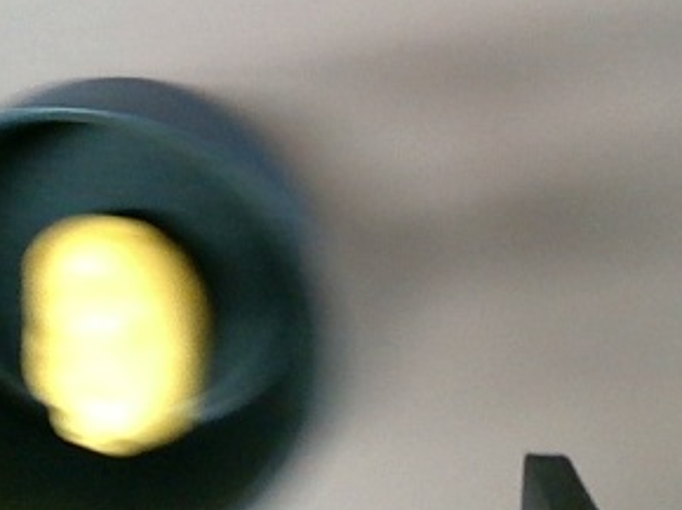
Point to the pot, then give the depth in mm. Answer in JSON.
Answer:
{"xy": [245, 374], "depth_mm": 377}

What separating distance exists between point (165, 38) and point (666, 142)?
207 millimetres

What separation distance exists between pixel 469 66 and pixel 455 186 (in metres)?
0.050

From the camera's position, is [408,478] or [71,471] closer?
[71,471]

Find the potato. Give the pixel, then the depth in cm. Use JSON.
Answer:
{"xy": [111, 337], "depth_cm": 33.4}

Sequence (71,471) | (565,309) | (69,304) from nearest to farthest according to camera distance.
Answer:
(69,304) < (71,471) < (565,309)

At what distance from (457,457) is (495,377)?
1.64 inches

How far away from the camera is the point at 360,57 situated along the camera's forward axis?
1.171 feet

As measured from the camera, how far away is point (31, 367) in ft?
1.225

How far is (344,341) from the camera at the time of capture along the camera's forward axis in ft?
1.310

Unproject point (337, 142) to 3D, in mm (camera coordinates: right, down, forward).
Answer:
(-2, -46, 369)

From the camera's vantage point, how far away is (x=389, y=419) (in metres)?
0.411

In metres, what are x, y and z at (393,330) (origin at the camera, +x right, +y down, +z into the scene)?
(0.022, 0.031, 0.397)

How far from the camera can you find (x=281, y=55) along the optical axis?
35.6 centimetres

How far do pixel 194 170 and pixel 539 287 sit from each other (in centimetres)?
15.3

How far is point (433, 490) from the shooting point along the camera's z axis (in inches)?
16.66

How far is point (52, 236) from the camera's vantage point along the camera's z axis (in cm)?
36.1

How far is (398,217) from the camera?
379 mm

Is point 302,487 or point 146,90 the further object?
point 302,487
